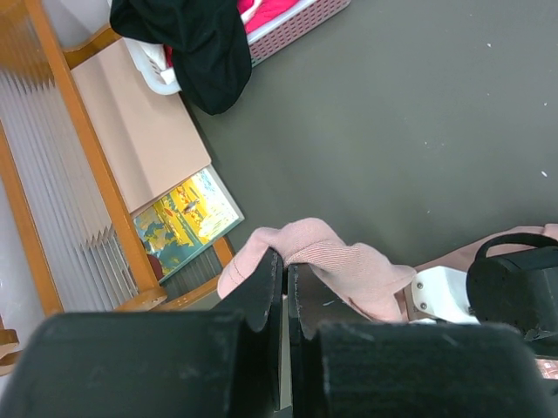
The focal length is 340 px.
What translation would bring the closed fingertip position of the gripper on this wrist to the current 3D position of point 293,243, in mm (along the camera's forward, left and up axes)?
(-18, -3, 6)

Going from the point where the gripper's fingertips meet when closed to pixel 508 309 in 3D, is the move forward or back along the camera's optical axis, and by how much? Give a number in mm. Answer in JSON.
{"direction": "forward", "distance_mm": 61}

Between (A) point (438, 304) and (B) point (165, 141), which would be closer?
(A) point (438, 304)

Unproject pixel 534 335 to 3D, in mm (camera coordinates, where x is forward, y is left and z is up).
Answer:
(194, -145, -73)

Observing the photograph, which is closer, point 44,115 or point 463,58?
point 463,58

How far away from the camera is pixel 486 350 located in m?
0.03

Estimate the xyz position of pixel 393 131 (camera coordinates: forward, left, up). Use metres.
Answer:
(0.470, -0.152, 0.107)

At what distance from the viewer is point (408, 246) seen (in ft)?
1.46

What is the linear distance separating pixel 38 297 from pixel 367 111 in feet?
1.58

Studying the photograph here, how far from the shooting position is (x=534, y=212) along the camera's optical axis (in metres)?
0.41

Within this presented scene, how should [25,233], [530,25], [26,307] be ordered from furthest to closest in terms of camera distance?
[530,25] > [25,233] > [26,307]

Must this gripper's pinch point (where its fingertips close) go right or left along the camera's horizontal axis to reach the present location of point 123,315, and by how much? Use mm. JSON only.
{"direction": "left", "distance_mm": 17}

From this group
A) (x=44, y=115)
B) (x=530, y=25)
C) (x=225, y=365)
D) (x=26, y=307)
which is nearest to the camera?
(x=225, y=365)

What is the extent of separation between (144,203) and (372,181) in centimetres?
32.2

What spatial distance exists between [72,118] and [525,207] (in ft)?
1.88

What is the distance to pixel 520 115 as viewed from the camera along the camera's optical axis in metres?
0.43

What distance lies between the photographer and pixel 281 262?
0.12 m

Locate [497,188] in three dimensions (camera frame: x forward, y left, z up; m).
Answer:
(0.426, -0.270, 0.027)

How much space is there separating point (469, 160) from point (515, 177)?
0.06m

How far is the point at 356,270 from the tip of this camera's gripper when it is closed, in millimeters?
32

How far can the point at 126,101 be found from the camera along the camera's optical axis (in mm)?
537

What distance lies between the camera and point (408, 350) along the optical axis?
0.03m

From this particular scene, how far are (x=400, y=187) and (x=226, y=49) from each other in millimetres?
282

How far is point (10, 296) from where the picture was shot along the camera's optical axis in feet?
1.20

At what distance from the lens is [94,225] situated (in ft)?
1.62

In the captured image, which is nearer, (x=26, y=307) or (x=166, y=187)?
(x=26, y=307)

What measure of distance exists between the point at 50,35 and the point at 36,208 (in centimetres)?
23.9
